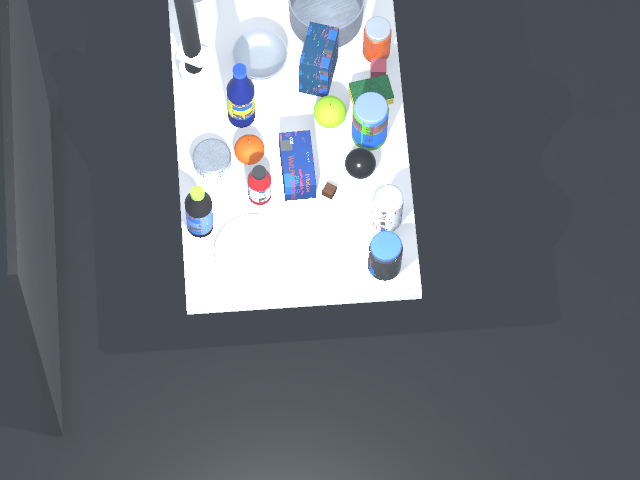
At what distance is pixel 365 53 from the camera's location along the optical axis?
5495 mm

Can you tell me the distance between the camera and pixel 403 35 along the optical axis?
6418 millimetres

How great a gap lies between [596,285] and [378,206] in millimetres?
1083

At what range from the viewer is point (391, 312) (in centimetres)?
612.5

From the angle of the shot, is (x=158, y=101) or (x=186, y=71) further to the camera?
(x=158, y=101)

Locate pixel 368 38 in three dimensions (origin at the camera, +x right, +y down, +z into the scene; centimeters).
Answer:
(10.7, -44.5, 542.4)

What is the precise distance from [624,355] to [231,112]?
1.302 m

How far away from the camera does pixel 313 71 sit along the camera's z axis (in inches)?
211.64

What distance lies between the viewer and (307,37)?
5.373 m

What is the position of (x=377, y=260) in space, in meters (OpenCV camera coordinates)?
(0.122, 0.044, 5.224)

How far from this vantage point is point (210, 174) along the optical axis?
211.84 inches

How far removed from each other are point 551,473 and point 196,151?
4.160 ft

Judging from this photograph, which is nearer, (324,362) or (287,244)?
(287,244)

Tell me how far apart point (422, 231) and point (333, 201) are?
85.3 centimetres

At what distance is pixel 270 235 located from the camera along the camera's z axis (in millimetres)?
5350

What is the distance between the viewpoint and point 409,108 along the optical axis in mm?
6338
